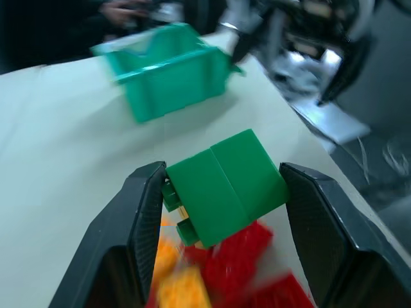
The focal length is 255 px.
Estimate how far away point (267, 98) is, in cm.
37.9
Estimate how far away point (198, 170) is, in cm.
9.7
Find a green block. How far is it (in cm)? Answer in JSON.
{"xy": [225, 186], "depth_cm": 9.6}
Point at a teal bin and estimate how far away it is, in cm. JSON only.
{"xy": [168, 70], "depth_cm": 32.0}
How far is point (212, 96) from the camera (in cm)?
38.7
